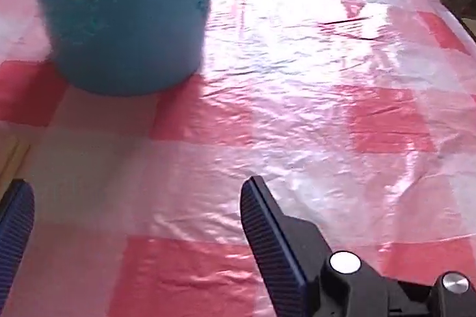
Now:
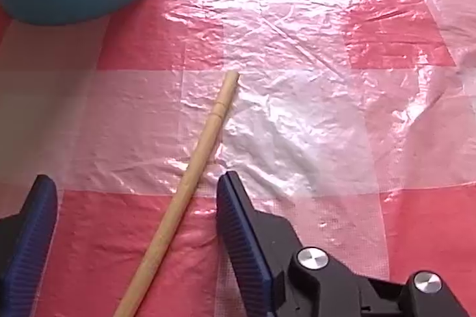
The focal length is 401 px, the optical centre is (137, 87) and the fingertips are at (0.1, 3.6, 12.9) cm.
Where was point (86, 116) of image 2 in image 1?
[143, 176]
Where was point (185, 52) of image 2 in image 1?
[223, 131]
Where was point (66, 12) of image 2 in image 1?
[124, 86]
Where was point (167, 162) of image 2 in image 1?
[213, 216]
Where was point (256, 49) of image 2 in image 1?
[280, 132]
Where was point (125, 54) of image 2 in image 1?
[174, 128]
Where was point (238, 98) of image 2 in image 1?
[266, 170]
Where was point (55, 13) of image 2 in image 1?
[114, 86]
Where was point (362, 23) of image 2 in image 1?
[363, 116]
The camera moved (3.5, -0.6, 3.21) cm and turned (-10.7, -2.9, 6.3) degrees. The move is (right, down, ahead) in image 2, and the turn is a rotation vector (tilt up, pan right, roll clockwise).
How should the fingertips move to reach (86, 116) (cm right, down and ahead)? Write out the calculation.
Match in image 1: (143, 176)
Lens distortion: small
With the camera's turn undone = (143, 176) rotated by (10.7, 2.9, -6.3) degrees = (168, 98)
Parallax in x = 168 - 86 = 82 px
Pixels from centre = 168 - 137 = 31 px
Depth = (focal length * move right - pixels from centre * move ahead) / parallax = (401 * 3.5 - 31 * 3.21) / 82 = (1403.5 - 99.51) / 82 = 1303.99 / 82 = 15.9 cm
Right of the camera = (x - centre x) * depth / focal length = (86 - 137) * 15.9 / 401 = -2.0 cm
Down from the camera = (y - centre y) * depth / focal length = (116 - 87) * 15.9 / 401 = 1.1 cm
From the fingertips = (right, down, depth) - fingertips = (-2.0, 1.1, 15.9) - (0.1, 3.6, 12.9) = (-2.1, -2.5, 3.0) cm
Between the fingers? no
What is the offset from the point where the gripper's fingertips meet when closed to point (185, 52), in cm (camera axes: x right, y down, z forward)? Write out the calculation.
Match in image 1: (223, 131)
Lens distortion: small
With the camera's turn undone = (223, 131) rotated by (10.7, 2.9, -6.3) degrees = (245, 45)
Parallax in x = 245 - 185 = 60 px
Pixels from centre = 245 - 137 = 108 px
Depth = (focal length * move right - pixels from centre * move ahead) / parallax = (401 * 3.5 - 108 * 3.21) / 60 = (1403.5 - 346.68) / 60 = 1056.82 / 60 = 17.6 cm
Right of the camera = (x - centre x) * depth / focal length = (185 - 137) * 17.6 / 401 = 2.1 cm
Down from the camera = (y - centre y) * depth / focal length = (52 - 87) * 17.6 / 401 = -1.5 cm
From the fingertips = (right, down, depth) - fingertips = (2.1, -1.5, 17.6) - (0.1, 3.6, 12.9) = (2.0, -5.1, 4.7) cm
Between the fingers? no
